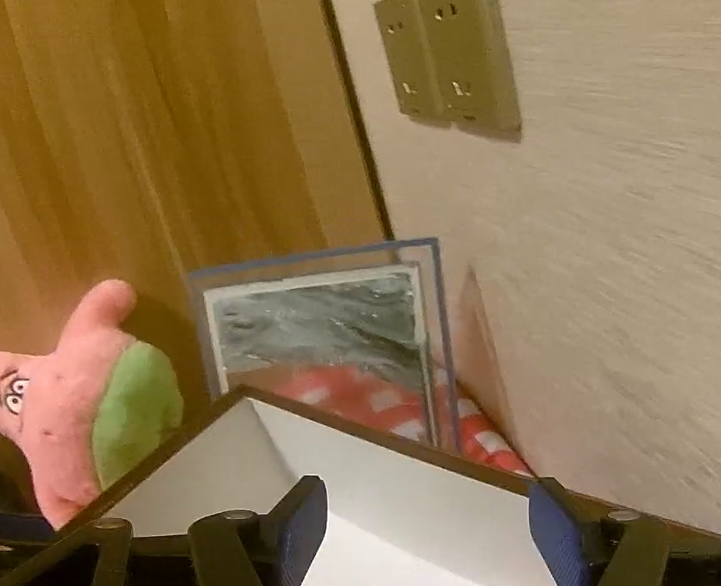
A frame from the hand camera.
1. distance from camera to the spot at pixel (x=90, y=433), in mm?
Depth: 434 mm.
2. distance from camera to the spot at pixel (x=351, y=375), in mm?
Depth: 417 mm.
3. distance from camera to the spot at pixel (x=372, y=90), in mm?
Depth: 476 mm.
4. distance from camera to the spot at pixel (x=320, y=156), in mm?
Depth: 544 mm.
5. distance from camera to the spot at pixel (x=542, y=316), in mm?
Depth: 312 mm.
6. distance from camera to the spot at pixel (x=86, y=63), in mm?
Depth: 455 mm.
